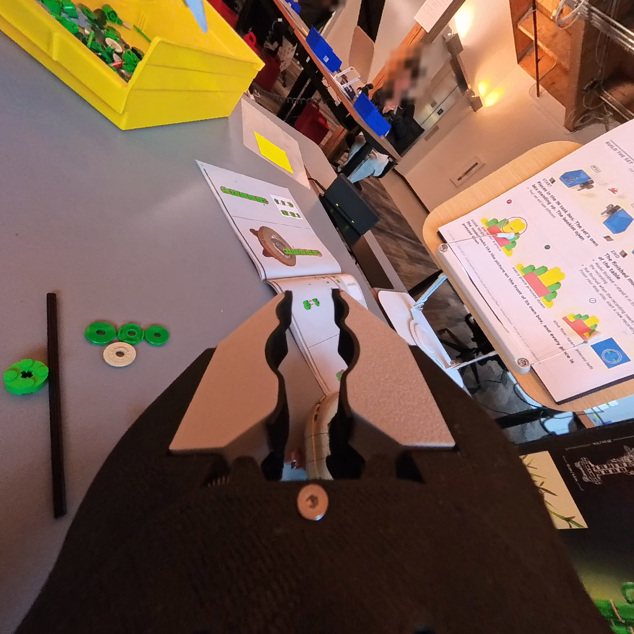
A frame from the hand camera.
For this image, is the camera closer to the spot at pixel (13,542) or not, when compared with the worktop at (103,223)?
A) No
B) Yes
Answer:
B
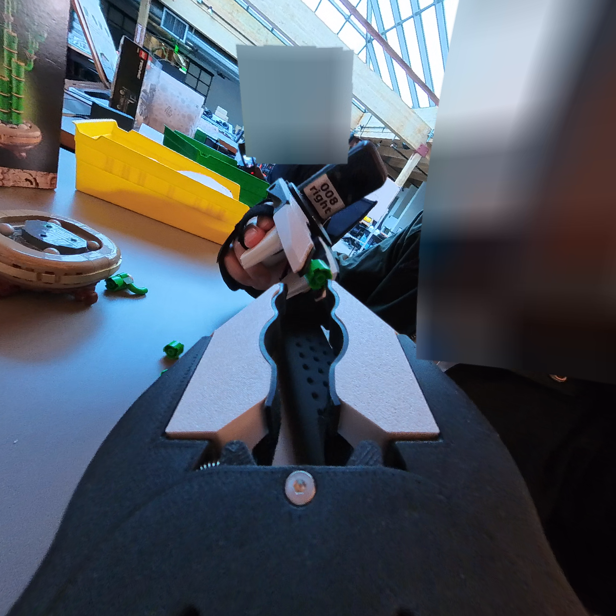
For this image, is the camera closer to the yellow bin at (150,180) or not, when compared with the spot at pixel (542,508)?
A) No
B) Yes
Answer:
A
